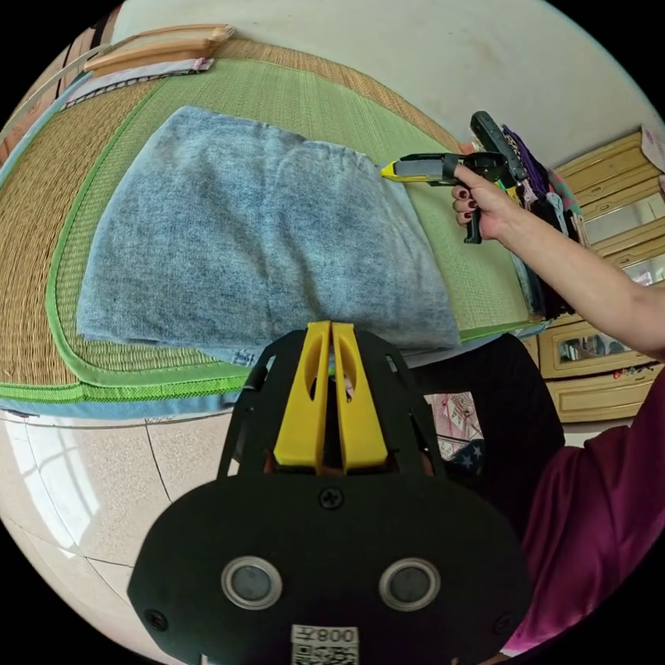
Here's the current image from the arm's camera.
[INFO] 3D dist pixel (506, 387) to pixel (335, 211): 96.6 cm
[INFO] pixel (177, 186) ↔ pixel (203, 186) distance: 3.7 cm
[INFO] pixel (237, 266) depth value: 25.6 cm
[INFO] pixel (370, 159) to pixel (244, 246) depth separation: 24.3 cm
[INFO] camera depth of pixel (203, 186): 23.3 cm
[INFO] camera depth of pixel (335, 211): 34.2 cm
